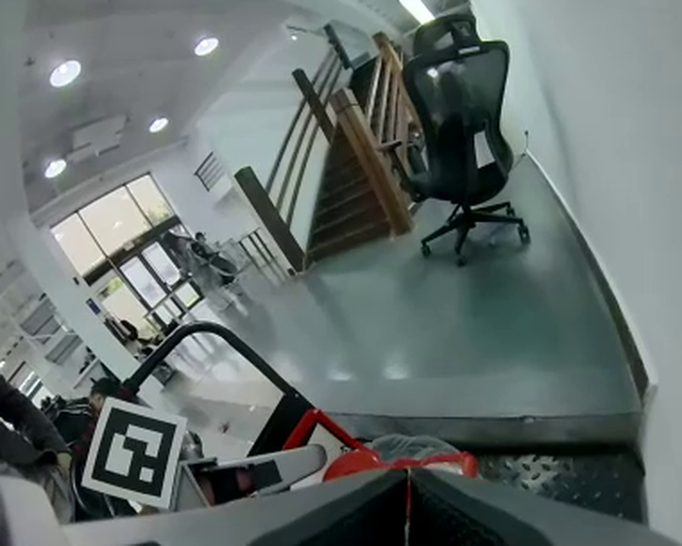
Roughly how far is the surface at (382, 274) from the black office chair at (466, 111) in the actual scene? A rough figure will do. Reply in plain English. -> That's roughly 39 inches.
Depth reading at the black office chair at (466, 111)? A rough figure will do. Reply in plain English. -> I'd estimate 38 inches.
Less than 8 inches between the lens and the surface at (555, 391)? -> No.
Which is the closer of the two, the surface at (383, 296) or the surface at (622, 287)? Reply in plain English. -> The surface at (622, 287) is closest.
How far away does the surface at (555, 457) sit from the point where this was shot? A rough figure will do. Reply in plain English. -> It's roughly 15 inches from the lens.
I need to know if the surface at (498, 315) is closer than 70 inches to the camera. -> Yes.
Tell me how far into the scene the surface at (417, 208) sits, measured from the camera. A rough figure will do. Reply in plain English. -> Depth: 95 inches.
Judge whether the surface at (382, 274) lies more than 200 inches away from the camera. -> No.
